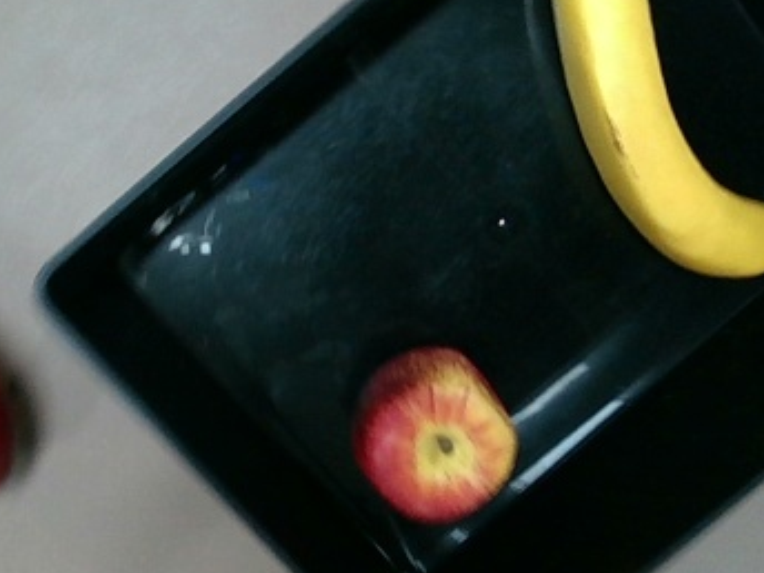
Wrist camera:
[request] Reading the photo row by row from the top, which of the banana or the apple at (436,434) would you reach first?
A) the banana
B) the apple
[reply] A) the banana
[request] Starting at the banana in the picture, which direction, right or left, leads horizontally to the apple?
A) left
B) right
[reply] A) left
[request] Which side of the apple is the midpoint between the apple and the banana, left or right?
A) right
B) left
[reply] A) right
